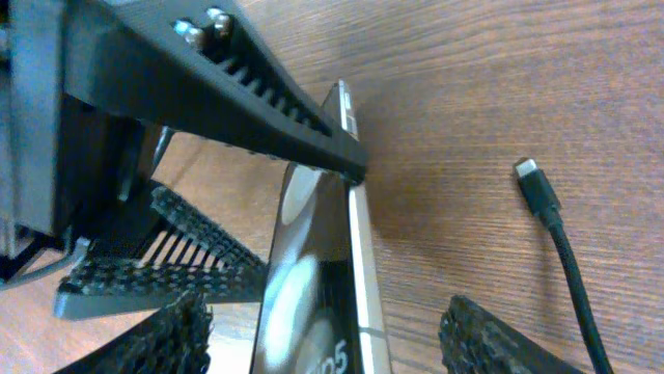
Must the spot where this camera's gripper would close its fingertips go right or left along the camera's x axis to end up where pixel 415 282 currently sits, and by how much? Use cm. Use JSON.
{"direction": "right", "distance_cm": 4.3}

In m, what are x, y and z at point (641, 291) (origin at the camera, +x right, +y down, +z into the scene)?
(0.112, 0.038, 0.120)

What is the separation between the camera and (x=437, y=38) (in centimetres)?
20.0

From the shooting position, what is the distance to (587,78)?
14.9 centimetres

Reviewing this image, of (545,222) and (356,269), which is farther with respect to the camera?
(545,222)

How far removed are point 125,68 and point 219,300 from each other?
98 millimetres

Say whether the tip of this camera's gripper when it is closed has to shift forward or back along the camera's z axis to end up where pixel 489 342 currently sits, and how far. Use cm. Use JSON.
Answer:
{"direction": "back", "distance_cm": 2.5}

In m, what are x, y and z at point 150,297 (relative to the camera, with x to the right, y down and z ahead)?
(-0.065, 0.041, 0.123)

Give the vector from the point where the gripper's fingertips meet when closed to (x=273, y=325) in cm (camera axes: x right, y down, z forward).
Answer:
(-1.9, 1.4, 2.3)

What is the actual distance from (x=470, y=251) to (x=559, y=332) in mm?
44

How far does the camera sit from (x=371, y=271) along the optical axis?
0.280 ft

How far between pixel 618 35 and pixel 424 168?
0.101 meters

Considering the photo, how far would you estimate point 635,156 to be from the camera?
5.18 inches

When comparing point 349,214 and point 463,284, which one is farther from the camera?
point 463,284

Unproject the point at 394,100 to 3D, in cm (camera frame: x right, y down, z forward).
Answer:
(4.0, -5.2, 20.3)

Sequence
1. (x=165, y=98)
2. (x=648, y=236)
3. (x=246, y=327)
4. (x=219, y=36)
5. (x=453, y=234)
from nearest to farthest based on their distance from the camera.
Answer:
(x=165, y=98) → (x=219, y=36) → (x=648, y=236) → (x=453, y=234) → (x=246, y=327)

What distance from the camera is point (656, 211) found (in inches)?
4.88

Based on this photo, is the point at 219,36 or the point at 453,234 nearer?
the point at 219,36

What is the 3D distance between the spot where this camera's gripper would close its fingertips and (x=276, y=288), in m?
0.040

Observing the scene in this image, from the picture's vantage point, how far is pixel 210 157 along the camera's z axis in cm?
29.2

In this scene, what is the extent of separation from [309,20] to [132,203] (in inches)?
7.95

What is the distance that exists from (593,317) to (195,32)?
16.5cm

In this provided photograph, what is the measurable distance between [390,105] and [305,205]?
0.098 metres

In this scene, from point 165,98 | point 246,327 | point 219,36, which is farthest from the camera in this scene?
point 246,327

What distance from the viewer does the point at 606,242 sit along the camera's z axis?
0.424ft

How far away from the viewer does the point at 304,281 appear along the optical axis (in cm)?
11.1

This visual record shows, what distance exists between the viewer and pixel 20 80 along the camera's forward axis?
0.068 meters
